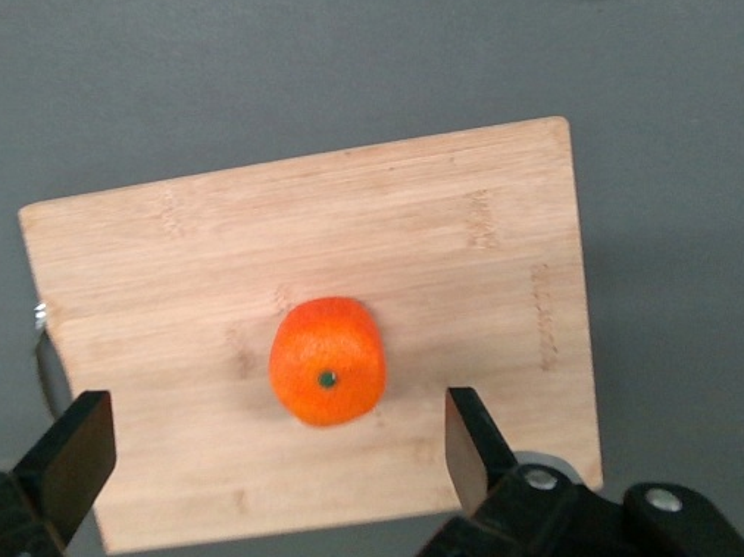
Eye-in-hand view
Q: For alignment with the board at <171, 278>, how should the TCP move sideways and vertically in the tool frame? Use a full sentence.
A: To line the gripper up with the board, it should move 79 mm left and 5 mm up.
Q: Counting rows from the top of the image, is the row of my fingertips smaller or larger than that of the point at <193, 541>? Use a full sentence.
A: The row number is smaller for the fingertips.
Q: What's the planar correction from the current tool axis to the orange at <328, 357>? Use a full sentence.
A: The sideways and vertical offset from the gripper's axis to the orange at <328, 357> is 16 mm right and 25 mm down.
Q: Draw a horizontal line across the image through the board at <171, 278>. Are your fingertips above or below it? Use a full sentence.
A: The fingertips appear below the board at <171, 278> in the image.
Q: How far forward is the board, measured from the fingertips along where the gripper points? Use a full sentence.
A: The approach depth from the fingertips to the board is about 185 mm.
